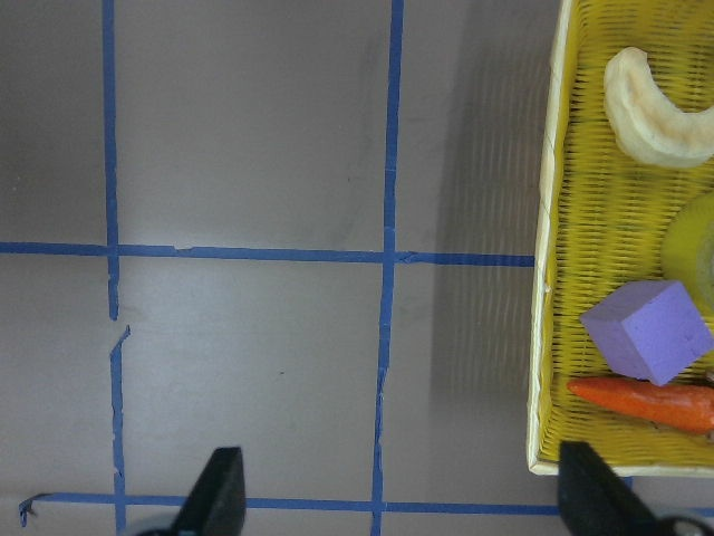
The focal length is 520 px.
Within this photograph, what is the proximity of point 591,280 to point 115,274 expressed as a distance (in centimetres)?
42.1

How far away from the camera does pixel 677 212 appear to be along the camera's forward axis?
449 millimetres

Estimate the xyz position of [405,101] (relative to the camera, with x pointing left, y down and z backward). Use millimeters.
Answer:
(-40, -144, -441)

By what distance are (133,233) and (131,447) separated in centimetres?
20.0

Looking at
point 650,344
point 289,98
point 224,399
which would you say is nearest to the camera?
point 650,344

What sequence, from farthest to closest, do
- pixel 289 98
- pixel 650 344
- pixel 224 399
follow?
pixel 224 399
pixel 289 98
pixel 650 344

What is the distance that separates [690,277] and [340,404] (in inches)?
12.34

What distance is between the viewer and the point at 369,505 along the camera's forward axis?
0.490 m

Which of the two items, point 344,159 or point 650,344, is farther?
point 344,159

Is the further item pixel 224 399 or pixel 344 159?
pixel 224 399

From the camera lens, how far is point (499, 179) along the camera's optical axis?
451 mm

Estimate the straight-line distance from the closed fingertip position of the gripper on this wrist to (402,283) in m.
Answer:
0.307

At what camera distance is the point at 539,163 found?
1.474ft

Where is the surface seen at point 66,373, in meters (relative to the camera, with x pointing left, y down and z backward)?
(0.268, 0.095, -0.475)

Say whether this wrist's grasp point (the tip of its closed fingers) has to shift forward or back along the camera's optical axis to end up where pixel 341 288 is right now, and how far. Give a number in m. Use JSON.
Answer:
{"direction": "forward", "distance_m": 0.303}

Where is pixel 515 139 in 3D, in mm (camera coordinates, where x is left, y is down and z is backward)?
(-136, -113, -446)

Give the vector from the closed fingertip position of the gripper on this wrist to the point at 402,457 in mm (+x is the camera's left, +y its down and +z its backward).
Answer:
(-29, 117, -323)

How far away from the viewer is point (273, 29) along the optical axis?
1.423 ft

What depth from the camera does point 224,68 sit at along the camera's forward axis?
43.8cm

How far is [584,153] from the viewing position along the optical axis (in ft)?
1.447

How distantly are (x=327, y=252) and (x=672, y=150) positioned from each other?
0.287m

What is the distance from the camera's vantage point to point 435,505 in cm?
49.0

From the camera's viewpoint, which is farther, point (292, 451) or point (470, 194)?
point (292, 451)

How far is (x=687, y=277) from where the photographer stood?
0.420 meters

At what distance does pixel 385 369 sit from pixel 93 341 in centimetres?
26.7

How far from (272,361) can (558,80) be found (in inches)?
12.94

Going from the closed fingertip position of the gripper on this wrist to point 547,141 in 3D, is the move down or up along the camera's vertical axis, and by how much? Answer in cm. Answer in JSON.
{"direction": "up", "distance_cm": 15.3}
